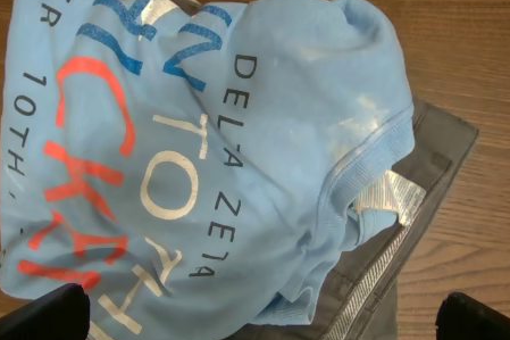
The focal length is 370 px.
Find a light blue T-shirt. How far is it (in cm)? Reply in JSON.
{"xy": [205, 127], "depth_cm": 19.6}
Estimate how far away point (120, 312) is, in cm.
20.9
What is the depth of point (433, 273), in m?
0.319
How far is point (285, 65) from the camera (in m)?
0.184
